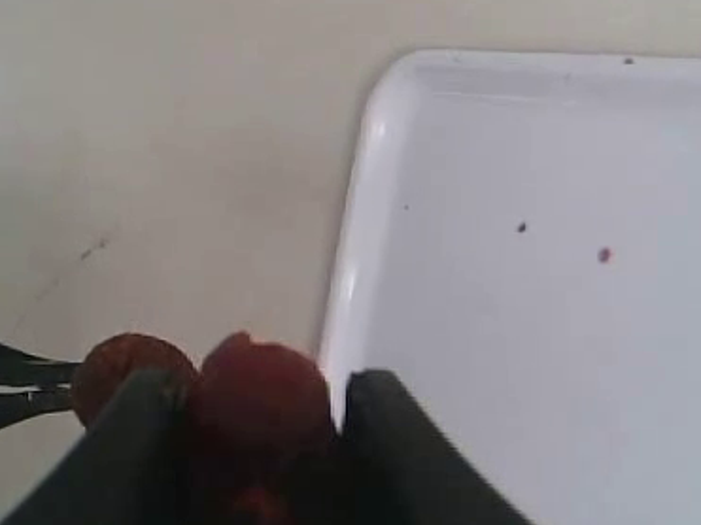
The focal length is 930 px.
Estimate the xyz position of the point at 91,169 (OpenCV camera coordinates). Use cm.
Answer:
(-17.6, -6.3, 61.8)

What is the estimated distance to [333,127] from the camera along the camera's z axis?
422mm

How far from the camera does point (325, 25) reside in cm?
43.2

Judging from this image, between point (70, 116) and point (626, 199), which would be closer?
point (626, 199)

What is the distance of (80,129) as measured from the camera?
0.64 metres

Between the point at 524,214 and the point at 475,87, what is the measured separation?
0.180 feet

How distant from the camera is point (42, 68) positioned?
2.302ft

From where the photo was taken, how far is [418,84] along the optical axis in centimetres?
37.7

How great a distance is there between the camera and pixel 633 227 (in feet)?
0.99

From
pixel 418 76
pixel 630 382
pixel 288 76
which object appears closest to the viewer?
pixel 630 382

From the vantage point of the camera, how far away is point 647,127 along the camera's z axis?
11.79 inches

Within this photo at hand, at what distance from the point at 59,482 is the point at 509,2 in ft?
0.98

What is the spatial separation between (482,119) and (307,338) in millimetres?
134

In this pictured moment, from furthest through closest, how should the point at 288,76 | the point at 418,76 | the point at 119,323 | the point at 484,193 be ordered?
the point at 119,323, the point at 288,76, the point at 418,76, the point at 484,193

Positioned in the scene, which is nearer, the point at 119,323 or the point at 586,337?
the point at 586,337

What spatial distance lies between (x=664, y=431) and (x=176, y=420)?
0.22 m

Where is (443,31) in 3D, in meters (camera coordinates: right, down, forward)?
(0.037, -0.093, 0.373)

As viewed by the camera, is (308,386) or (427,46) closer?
(308,386)

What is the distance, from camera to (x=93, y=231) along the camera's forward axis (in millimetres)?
609

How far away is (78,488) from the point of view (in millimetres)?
87

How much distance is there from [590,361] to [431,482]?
0.23 metres

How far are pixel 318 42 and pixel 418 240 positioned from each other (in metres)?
0.12

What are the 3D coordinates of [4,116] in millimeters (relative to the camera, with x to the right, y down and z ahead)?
(-291, -123, 757)
